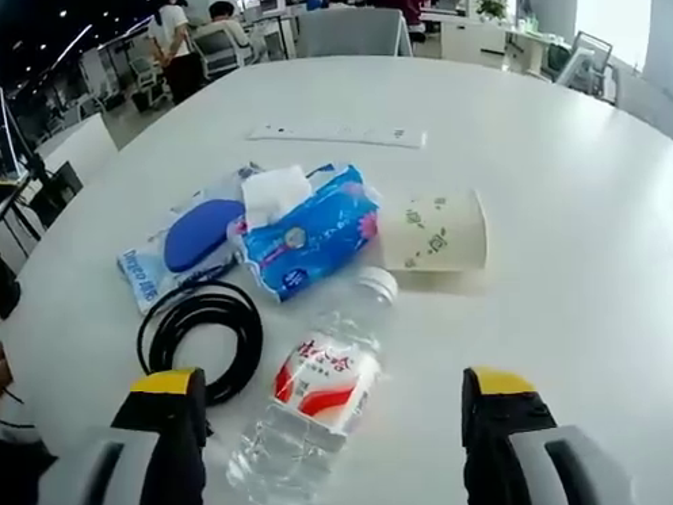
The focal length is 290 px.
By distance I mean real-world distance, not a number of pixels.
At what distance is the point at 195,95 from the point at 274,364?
3.079ft

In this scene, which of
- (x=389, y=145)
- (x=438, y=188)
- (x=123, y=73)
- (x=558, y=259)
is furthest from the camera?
(x=123, y=73)

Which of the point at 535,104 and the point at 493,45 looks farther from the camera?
the point at 493,45

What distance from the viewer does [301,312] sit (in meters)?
0.24

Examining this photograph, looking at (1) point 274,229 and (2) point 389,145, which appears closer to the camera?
(1) point 274,229

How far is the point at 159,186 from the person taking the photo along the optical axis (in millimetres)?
417

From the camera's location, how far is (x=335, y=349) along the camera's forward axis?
16.2cm

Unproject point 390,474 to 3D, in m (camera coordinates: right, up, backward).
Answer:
(0.038, -0.152, -0.151)

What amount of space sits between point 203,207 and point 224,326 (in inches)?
6.37

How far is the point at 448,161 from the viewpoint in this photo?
0.36 metres

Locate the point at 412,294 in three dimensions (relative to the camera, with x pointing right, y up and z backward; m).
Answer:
(0.065, -0.036, -0.241)

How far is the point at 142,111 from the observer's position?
351.2 cm

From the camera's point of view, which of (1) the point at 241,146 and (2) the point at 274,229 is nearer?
(2) the point at 274,229

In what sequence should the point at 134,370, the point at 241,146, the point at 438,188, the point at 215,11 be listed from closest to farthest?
the point at 134,370
the point at 438,188
the point at 241,146
the point at 215,11

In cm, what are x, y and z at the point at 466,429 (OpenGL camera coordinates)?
(4.6, -6.2, -8.0)

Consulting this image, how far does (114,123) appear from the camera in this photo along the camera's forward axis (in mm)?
3448

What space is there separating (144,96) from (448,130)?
500.9 centimetres

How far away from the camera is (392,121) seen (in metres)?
0.45

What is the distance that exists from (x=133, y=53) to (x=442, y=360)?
6211 mm

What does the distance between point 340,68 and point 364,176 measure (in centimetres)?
57.1

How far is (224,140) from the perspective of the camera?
0.48 metres

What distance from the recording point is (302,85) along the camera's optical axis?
0.64 metres

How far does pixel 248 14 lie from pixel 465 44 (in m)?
2.80
